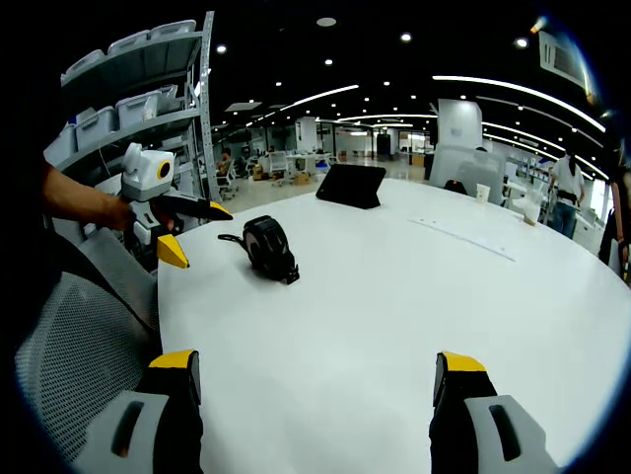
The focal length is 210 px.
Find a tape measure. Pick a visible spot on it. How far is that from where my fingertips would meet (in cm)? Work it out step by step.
Where the fingertips would meet: at (324, 347), depth ≈ 12.5 cm
Tape measure: at (271, 248), depth ≈ 29.3 cm
Ahead = object depth − fingertip depth = 29.3 − 12.5 = 16.8 cm
Right of the fingertips ≈ -7.0 cm
Down from the fingertips ≈ -6.6 cm
Total distance = √(ahead² + right² + down²) = √(16.8² + (-7.0)² + (-6.6)²) = 19.4 cm
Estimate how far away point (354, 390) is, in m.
0.155
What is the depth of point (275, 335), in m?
0.219
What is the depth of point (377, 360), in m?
0.181
